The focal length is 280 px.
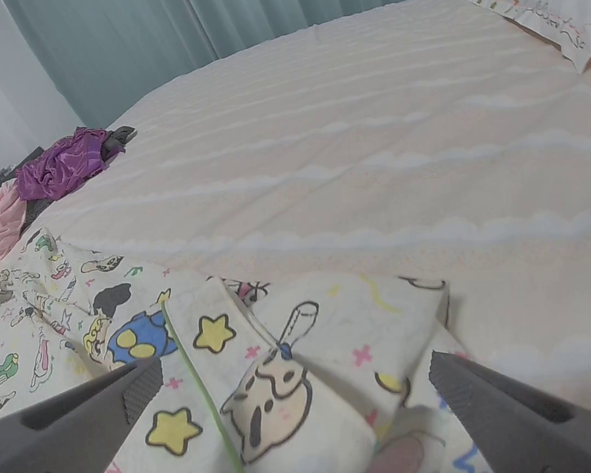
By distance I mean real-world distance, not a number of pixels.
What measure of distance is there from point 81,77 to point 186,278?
2527mm

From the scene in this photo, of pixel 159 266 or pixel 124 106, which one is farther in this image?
pixel 124 106

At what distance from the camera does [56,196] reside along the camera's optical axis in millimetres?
582

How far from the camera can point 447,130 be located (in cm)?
21.6

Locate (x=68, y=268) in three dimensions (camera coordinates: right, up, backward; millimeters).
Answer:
(-296, -45, -311)

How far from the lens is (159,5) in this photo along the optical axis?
121.8 centimetres

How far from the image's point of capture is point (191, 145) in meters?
0.423

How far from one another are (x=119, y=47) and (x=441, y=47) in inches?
79.52

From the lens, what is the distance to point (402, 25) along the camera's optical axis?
1.723ft

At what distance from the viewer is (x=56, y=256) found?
1.129ft

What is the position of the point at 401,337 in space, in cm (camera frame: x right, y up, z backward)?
(4.1, -4.0, -10.4)

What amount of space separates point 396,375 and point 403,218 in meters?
0.104

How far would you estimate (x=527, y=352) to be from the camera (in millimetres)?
100

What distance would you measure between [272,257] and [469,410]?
14.7 cm

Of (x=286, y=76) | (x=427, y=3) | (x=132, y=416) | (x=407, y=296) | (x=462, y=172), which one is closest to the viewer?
(x=132, y=416)

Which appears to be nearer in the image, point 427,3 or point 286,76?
point 286,76

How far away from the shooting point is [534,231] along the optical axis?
13.3 centimetres

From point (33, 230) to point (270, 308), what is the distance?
732 millimetres

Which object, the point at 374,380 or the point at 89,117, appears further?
the point at 89,117

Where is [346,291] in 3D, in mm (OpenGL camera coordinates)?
(25, -27, -137)

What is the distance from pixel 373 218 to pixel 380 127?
123mm

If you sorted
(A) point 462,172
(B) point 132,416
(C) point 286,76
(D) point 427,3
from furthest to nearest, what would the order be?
(D) point 427,3, (C) point 286,76, (A) point 462,172, (B) point 132,416

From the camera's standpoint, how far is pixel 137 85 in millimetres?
1663
